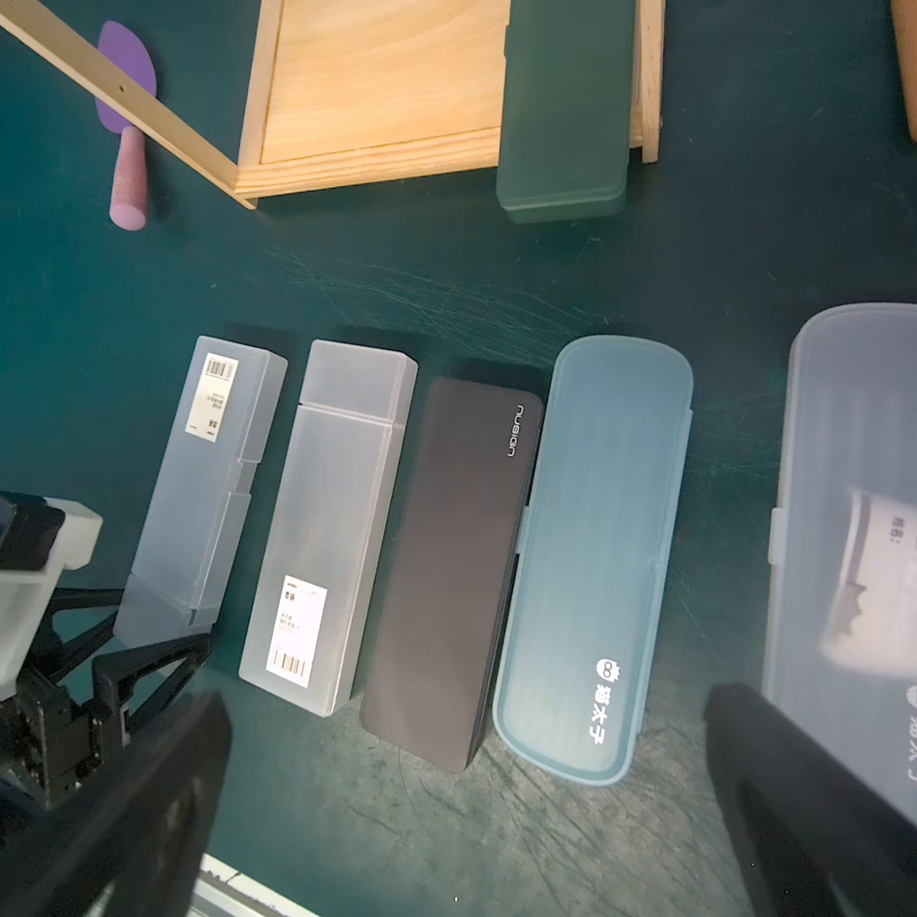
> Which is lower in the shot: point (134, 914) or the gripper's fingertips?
point (134, 914)
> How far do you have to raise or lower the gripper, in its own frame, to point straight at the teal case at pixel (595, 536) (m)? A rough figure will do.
0.08 down
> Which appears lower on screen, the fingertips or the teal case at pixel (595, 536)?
the fingertips
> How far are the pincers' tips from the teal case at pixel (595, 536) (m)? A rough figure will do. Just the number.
0.20
